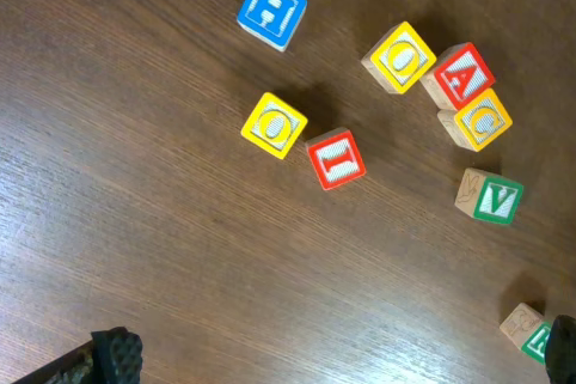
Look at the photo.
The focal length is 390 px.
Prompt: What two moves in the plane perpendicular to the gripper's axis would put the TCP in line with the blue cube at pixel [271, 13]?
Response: Go 0.033 m left and 0.076 m up.

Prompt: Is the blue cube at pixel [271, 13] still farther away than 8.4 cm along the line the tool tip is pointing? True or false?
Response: True

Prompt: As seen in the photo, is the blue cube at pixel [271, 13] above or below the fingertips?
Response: In the photo, the blue cube at pixel [271, 13] is above the fingertips.

